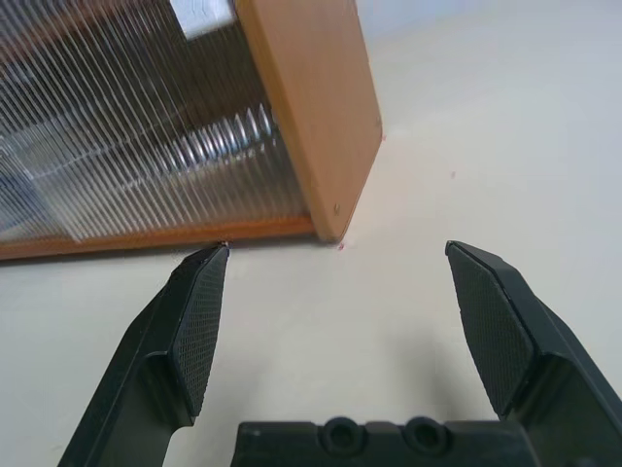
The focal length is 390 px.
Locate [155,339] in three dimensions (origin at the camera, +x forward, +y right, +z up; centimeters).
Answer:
(6.9, -2.7, -1.9)

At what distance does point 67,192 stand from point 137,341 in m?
0.253

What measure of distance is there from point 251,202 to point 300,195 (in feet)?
0.118

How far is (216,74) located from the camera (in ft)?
0.630

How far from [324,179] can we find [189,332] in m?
0.148

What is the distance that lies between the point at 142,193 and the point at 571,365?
253mm

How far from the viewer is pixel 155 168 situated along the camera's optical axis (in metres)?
0.243

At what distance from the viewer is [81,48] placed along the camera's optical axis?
0.664 feet

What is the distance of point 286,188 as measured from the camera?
0.222 metres

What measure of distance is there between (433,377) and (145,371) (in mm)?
109

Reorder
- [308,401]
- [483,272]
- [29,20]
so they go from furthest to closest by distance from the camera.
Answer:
[29,20], [308,401], [483,272]

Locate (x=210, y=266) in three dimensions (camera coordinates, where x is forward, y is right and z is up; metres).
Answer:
(0.093, -0.023, -0.008)

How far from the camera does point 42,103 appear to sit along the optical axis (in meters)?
0.230

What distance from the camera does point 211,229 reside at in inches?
10.19

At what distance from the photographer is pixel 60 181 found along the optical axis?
0.268 m

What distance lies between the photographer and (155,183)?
25.0cm

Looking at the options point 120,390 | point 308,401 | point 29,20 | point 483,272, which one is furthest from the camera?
point 29,20

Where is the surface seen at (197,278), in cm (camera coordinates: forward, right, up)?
(8.5, -2.4, -1.0)

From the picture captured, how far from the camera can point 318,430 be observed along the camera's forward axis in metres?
0.062

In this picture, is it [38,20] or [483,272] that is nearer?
[483,272]

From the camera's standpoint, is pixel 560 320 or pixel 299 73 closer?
pixel 560 320

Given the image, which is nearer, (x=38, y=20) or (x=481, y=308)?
(x=481, y=308)

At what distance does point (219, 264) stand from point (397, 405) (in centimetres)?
8.6
